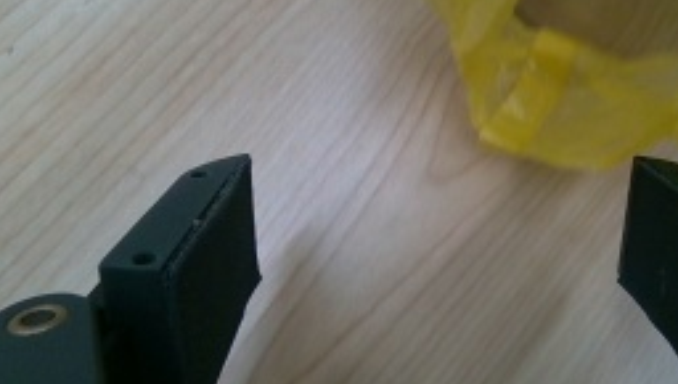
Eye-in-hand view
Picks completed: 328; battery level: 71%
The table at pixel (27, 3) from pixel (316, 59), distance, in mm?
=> 74 millimetres.
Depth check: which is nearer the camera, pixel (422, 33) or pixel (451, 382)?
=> Pixel (451, 382).
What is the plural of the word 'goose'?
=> The plural of 'goose' is 'geese'.
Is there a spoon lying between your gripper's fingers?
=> No, there is no spoon between them.
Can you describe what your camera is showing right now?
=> I see a pale surface with a wood-grain pattern, with my two dark gripper fingers open at the left and right. Near the top right is a thin, see-through yellow item that looks like a plastic bag.
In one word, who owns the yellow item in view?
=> Unknown
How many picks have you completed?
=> I have completed 328 picks.
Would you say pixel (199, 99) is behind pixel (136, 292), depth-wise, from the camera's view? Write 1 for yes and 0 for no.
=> 1
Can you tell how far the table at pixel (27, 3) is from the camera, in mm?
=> 146 millimetres.
